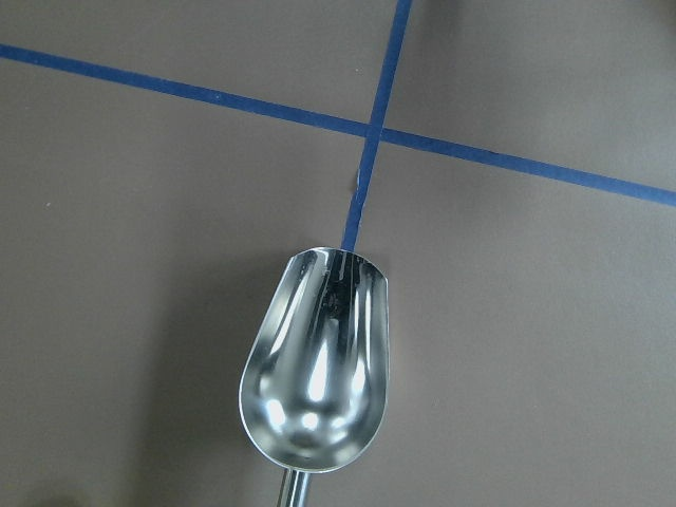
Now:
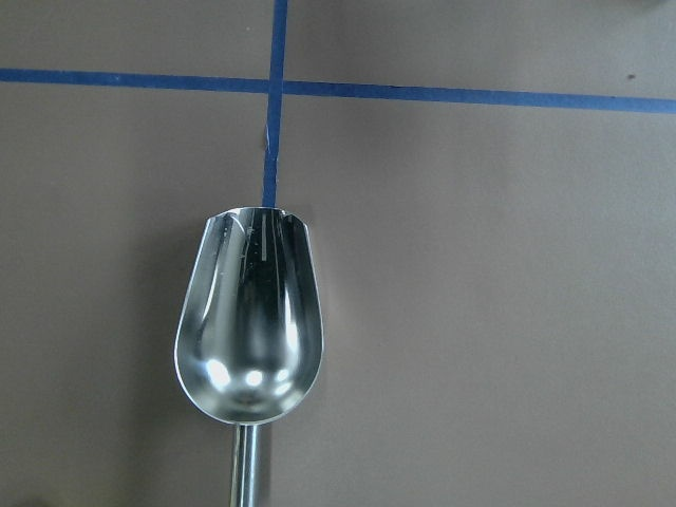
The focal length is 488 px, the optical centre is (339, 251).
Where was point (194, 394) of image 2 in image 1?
[253, 431]
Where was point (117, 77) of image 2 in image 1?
[219, 96]
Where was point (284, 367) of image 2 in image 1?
[342, 414]
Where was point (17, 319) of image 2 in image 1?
[79, 318]
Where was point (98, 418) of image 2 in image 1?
[143, 430]
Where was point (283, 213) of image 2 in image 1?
[363, 260]
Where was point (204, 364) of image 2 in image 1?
[263, 401]
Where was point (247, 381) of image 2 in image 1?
[303, 423]
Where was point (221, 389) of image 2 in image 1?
[277, 428]
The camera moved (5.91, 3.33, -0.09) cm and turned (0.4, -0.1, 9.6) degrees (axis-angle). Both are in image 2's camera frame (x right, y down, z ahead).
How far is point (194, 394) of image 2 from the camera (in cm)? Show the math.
In image 1: (253, 431)
Lens distortion: small
With the camera's turn undone = (253, 431) rotated by (-0.4, 0.1, -9.6) degrees = (285, 447)
Shift in x = 285 − 194 = 91 px
Pixels from centre = 285 − 339 = -54 px
Depth = (focal length × move right − pixels from centre × move ahead) ÷ shift = (488 × 5.91 − (-54) × (-0.09)) ÷ 91 = (2884.08 − 4.86) ÷ 91 = 2879.22 ÷ 91 = 31.6 cm
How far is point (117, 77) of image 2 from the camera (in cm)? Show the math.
In image 1: (219, 96)
Lens distortion: small
With the camera's turn undone = (219, 96) rotated by (-0.4, 0.1, -9.6) degrees = (196, 122)
Shift in x = 196 − 117 = 79 px
Pixels from centre = 196 − 339 = -143 px
Depth = (focal length × move right − pixels from centre × move ahead) ÷ shift = (488 × 5.91 − (-143) × (-0.09)) ÷ 79 = (2884.08 − 12.87) ÷ 79 = 2871.21 ÷ 79 = 36.3 cm
